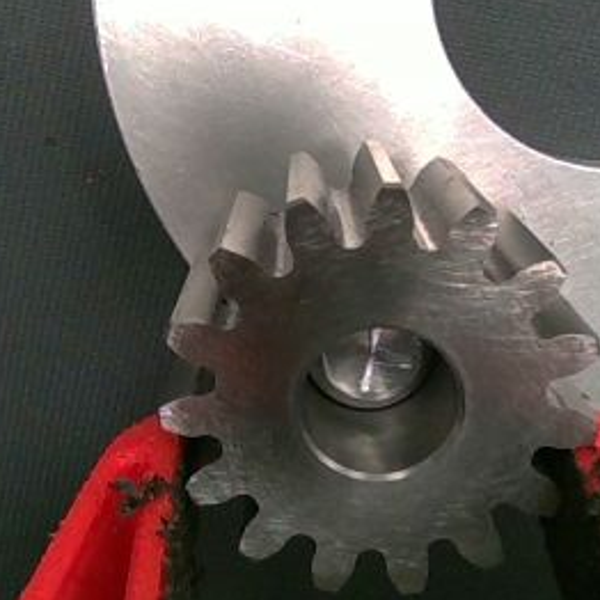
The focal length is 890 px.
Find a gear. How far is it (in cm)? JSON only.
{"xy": [376, 273], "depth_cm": 7.6}
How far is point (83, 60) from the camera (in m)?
0.121
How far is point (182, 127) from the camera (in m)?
0.115
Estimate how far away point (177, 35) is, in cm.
11.3
